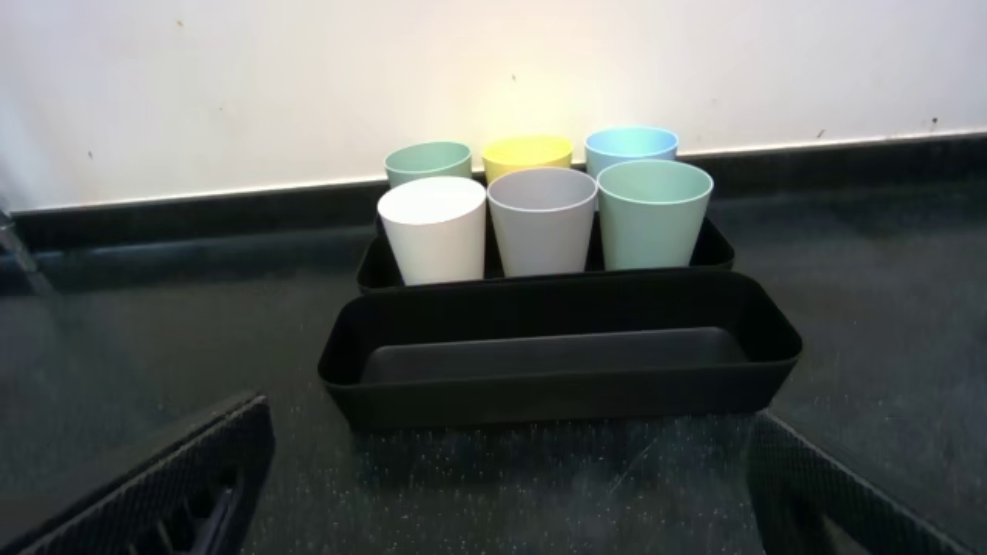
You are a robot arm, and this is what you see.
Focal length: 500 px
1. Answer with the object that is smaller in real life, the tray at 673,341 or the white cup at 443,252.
The white cup.
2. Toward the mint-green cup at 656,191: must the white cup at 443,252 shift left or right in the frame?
Right.
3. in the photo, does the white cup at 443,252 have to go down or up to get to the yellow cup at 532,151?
Up.
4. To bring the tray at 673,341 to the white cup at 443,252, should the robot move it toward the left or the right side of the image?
Left.
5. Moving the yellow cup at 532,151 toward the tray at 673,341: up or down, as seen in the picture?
Down.
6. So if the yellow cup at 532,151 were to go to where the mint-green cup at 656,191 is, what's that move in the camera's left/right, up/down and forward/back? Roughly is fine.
Right by 0.08 metres; down by 0.05 metres; back by 0.09 metres.
